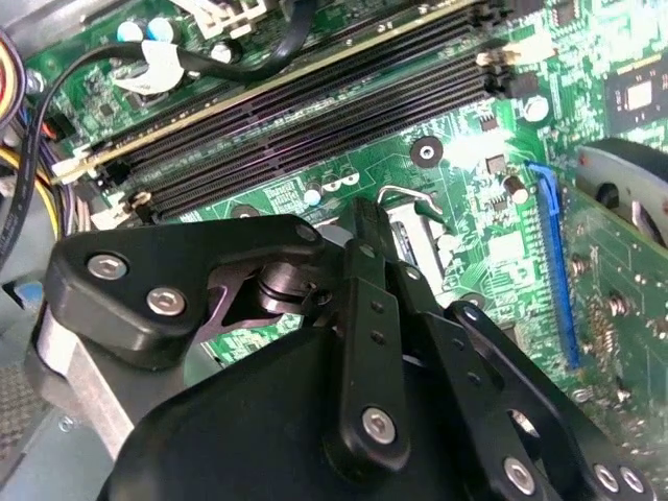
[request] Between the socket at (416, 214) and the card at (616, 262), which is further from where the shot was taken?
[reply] The socket.
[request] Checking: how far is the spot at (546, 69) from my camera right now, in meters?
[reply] 0.135 m.
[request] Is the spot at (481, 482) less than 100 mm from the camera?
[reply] Yes.
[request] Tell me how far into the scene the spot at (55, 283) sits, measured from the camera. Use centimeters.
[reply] 7.0 cm.
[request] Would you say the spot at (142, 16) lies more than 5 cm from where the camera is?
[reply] Yes.
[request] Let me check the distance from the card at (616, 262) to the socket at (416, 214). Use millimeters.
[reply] 67 mm.
